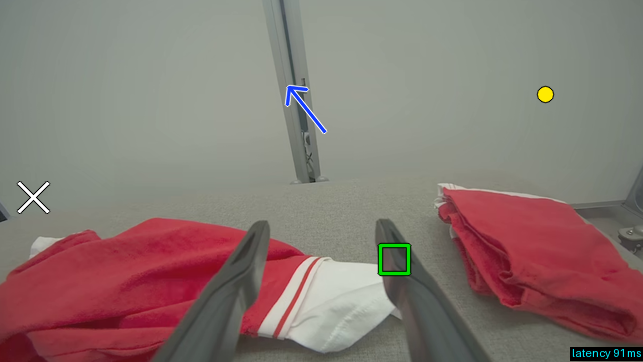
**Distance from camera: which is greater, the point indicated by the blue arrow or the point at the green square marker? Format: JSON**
{"value": "point indicated by the blue arrow"}

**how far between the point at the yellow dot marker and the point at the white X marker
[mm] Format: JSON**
{"value_mm": 1495}

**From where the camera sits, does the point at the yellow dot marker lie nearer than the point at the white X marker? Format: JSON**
{"value": true}

